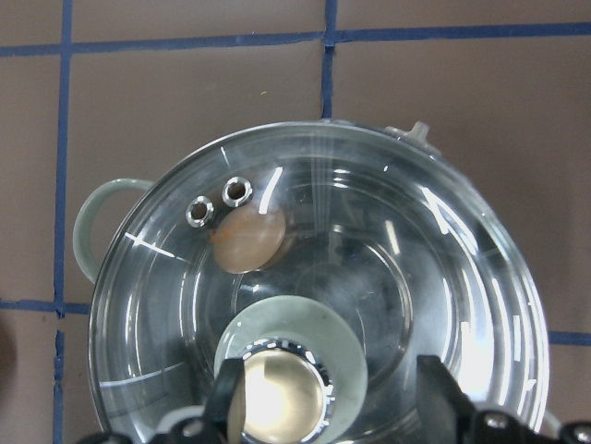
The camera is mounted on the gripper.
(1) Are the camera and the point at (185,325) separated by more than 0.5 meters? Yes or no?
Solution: no
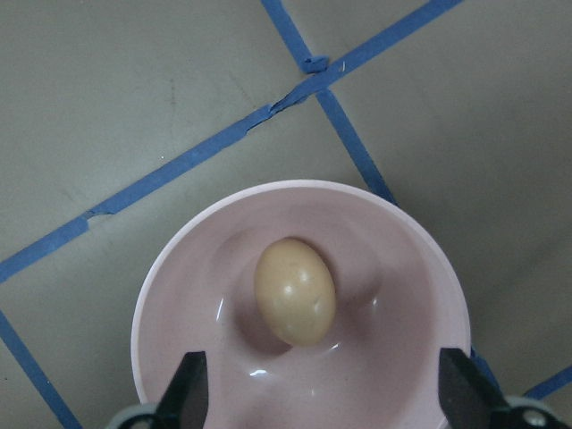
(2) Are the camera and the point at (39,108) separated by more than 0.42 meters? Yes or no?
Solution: no
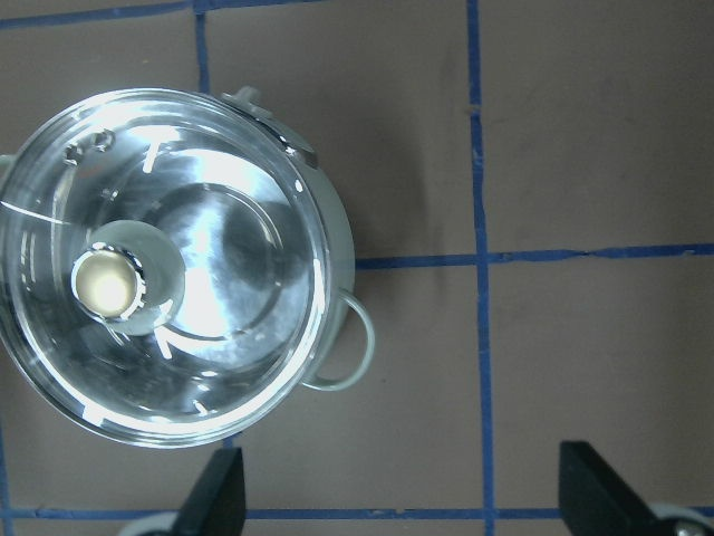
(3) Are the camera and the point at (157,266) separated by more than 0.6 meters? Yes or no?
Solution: no
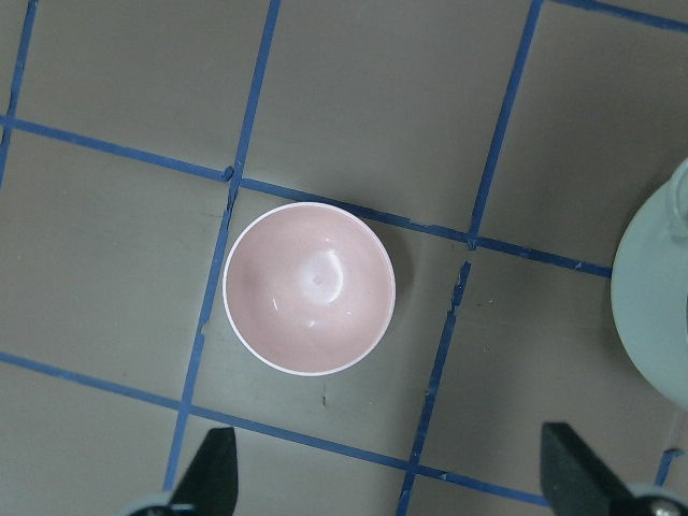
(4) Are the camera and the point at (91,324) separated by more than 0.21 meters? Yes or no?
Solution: yes
